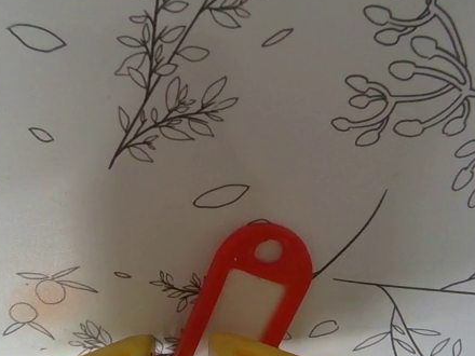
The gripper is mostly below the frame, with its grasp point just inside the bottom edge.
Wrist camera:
Input: How should I move, left or right, to get my gripper in line with the red-tagged key at 244,295?
Output: Right
Input: Report the depth value at the red-tagged key at 244,295.
Output: 92 millimeters
Input: In the eye-in-hand camera, how far vertically is the red-tagged key at 244,295 from the gripper's approach line?
Output: Up: 12 millimeters
